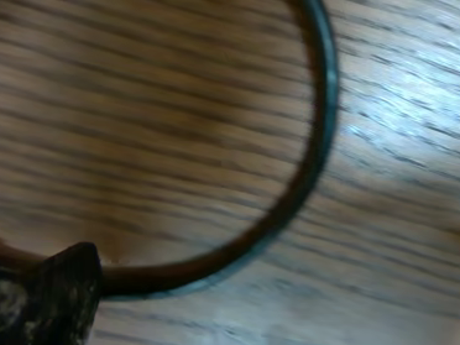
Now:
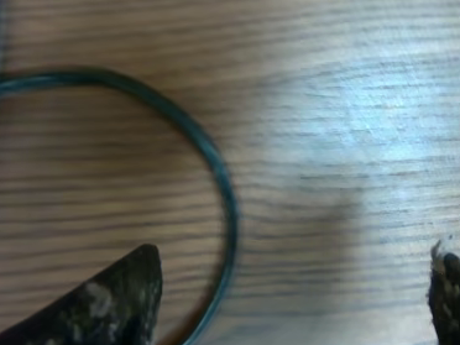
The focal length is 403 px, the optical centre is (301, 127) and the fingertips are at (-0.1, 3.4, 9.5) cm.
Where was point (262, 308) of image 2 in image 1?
[316, 269]
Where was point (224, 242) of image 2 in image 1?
[298, 173]
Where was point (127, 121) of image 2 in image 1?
out of view
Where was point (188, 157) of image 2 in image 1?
[292, 46]
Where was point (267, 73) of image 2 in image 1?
out of view
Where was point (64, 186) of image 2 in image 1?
[121, 29]
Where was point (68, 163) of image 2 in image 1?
out of view
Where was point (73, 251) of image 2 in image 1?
[107, 118]
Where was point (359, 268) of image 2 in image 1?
[450, 263]
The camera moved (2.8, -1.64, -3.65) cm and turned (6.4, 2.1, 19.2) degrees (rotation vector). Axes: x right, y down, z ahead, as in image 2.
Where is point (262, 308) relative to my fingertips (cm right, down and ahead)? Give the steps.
Same point in image 1: (316, 269)
Lens distortion: small
Corrected for the turn = (316, 269) rotated by (-6.4, -2.1, -19.2) degrees = (357, 309)
Disparity in x = 357 - 262 = 95 px
Pixels from centre = 357 - 301 = 56 px
Depth = (focal length × move right - pixels from centre × move ahead) / disparity = (403 × 2.8 - 56 × (-3.65)) / 95 = (1128.4 - (-204.4)) / 95 = 1332.8 / 95 = 14.0 cm
Right of the camera = (x - centre x) × depth / focal length = (262 - 301) × 14.0 / 403 = -1.4 cm
Down from the camera = (y - centre y) × depth / focal length = (308 - 127) × 14.0 / 403 = 6.3 cm
From the fingertips = (right, down, depth) - fingertips = (-1.4, 6.3, 14.0) - (-0.1, 3.4, 9.5) = (-1.3, 2.9, 4.5) cm
Would closing now pinch that exact spot? no
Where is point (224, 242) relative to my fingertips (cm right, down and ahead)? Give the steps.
Same point in image 1: (298, 173)
Lens distortion: small
Corrected for the turn = (298, 173) rotated by (-6.4, -2.1, -19.2) degrees = (306, 219)
Disparity in x = 306 - 224 = 82 px
Pixels from centre = 306 - 301 = 5 px
Depth = (focal length × move right - pixels from centre × move ahead) / disparity = (403 × 2.8 - 5 × (-3.65)) / 82 = (1128.4 - (-18.25)) / 82 = 1146.65 / 82 = 14.0 cm
Right of the camera = (x - centre x) × depth / focal length = (224 - 301) × 14.0 / 403 = -2.7 cm
Down from the camera = (y - centre y) × depth / focal length = (242 - 127) × 14.0 / 403 = 4.0 cm
From the fingertips = (right, down, depth) - fingertips = (-2.7, 4.0, 14.0) - (-0.1, 3.4, 9.5) = (-2.6, 0.6, 4.5) cm
Would closing now pinch that exact spot? no
